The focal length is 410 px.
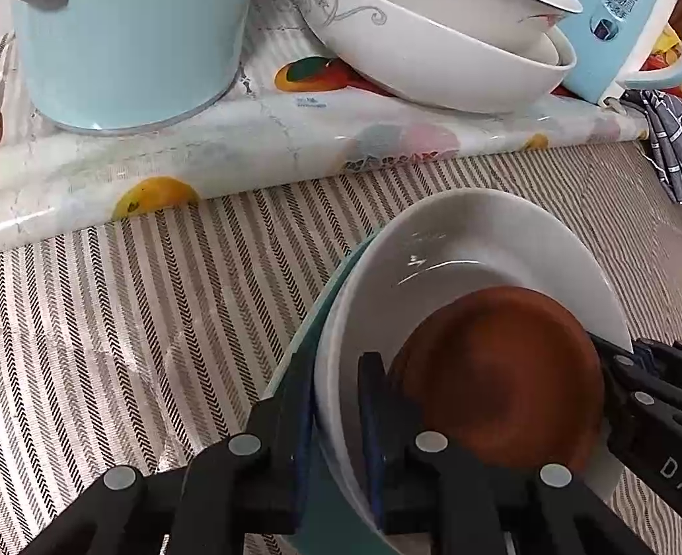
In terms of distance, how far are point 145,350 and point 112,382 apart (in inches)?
0.75

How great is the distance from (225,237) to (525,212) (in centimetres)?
12.3

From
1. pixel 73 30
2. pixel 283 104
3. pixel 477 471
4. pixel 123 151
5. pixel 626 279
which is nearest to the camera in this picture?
pixel 477 471

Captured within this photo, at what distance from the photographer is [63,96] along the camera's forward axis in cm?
14.2

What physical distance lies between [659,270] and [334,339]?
359mm

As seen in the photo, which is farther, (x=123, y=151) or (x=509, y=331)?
(x=123, y=151)

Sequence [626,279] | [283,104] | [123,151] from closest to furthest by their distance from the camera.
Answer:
1. [123,151]
2. [283,104]
3. [626,279]

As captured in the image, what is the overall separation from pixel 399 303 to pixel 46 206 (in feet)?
0.468

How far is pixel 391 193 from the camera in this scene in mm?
213

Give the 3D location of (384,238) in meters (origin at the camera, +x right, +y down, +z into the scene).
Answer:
(0.012, -0.010, 0.107)

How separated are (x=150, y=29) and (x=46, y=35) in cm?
4.7

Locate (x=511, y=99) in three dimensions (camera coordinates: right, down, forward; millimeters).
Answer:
(100, -102, 206)

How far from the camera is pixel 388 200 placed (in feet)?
0.691

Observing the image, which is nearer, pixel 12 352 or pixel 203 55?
pixel 12 352

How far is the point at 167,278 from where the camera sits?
6.21 inches

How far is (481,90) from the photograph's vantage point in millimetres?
192

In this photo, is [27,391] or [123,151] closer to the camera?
[27,391]

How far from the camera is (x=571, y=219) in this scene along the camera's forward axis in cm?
26.3

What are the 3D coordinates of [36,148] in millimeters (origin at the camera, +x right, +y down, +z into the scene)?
(-147, -61, 149)

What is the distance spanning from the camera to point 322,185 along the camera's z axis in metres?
0.200

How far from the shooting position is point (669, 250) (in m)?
0.317

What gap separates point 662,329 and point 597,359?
23.8 centimetres

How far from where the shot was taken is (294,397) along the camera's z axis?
9.1 cm
